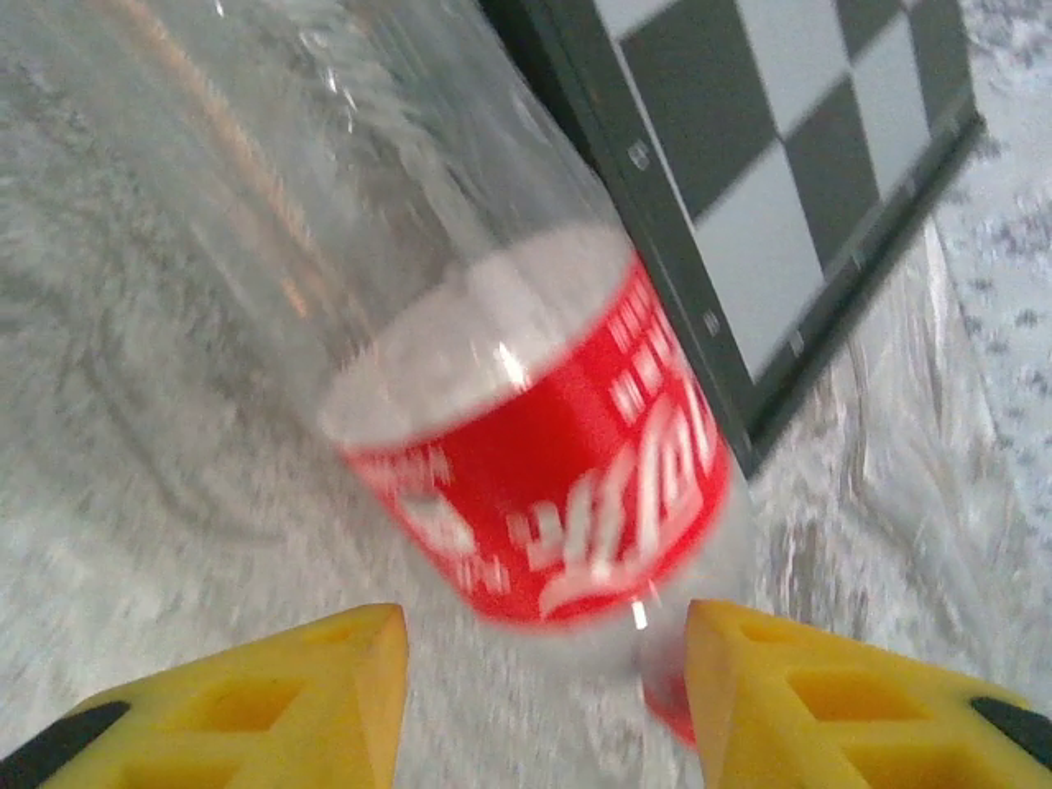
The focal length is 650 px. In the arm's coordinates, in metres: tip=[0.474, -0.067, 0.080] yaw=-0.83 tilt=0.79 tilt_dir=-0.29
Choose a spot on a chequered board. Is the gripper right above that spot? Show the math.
Chequered board: pixel (773, 165)
Spot straight below the gripper: (362, 545)
Gap right in the picture ~ 0.083 m
Gap up in the picture ~ 0.084 m
Picture right, in the arm's axes = (cos(yaw), sin(yaw)) = (cos(-0.83), sin(-0.83)) = (0.675, -0.738)
Picture up, in the arm's axes = (-sin(yaw), cos(yaw)) = (0.738, 0.675)
Move = gap right * picture right + gap up * picture up = 0.083 * (0.675, -0.738) + 0.084 * (0.738, 0.675) = (0.118, -0.005) m
New position = tip + move = (0.474, -0.067) + (0.118, -0.005) = (0.592, -0.072) m
Distance to move = sqrt(0.118**2 + (-0.005)**2) = 0.118 m
Lined up (within 0.02 m)? 0.118 >= 0.02, so no
